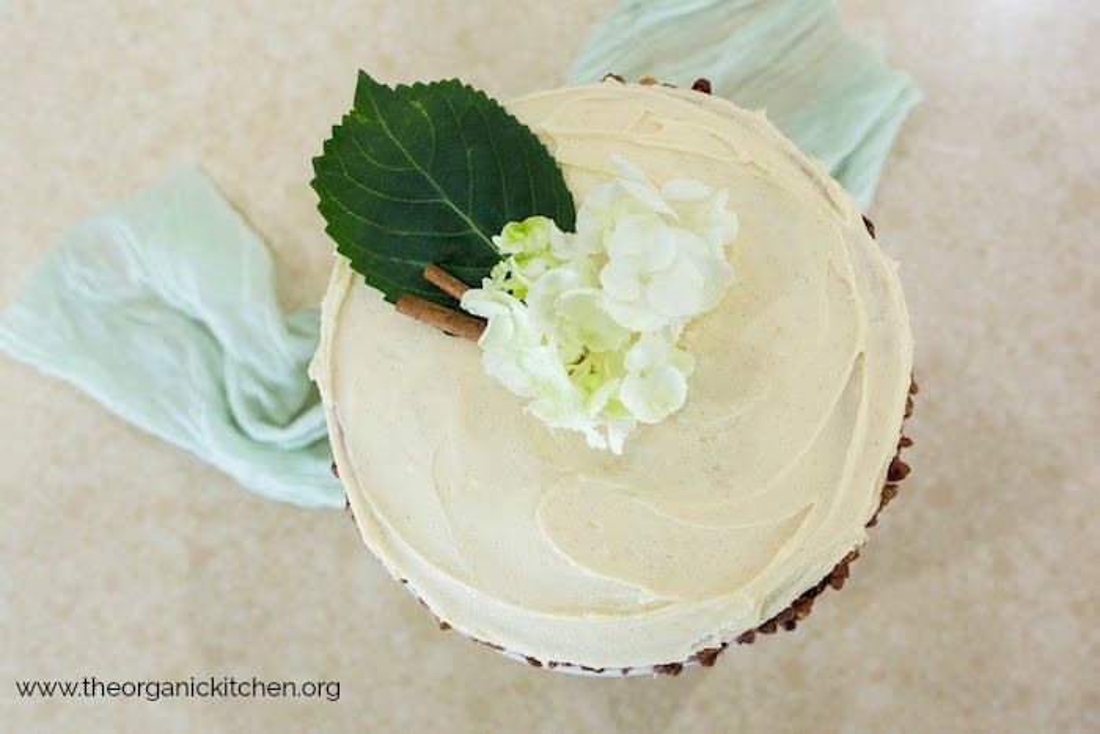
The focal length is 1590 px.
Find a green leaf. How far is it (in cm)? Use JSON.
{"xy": [432, 183], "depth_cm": 62.2}
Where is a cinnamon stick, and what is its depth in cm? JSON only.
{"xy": [440, 316], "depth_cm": 61.5}
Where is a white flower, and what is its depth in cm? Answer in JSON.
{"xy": [607, 304], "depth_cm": 54.5}
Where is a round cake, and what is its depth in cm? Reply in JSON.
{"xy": [679, 477], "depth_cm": 61.7}
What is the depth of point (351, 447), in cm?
64.6
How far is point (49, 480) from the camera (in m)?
0.863
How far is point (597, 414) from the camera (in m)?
0.566
